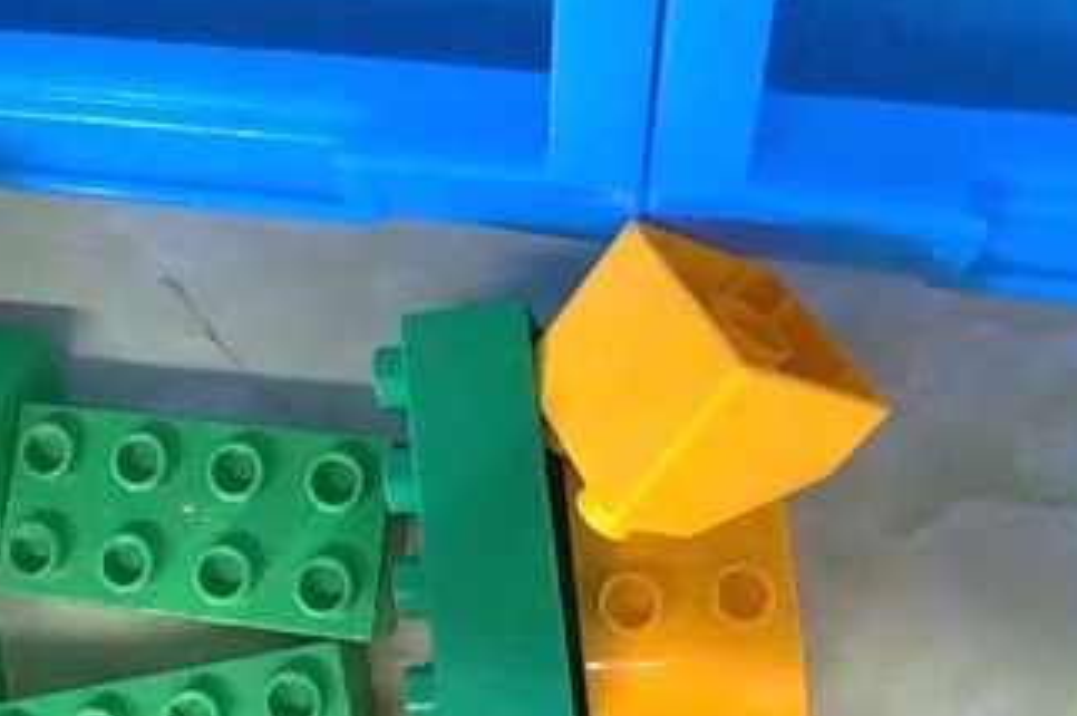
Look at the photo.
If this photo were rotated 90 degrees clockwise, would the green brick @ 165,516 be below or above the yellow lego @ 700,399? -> above
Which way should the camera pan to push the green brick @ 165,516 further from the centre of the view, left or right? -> right
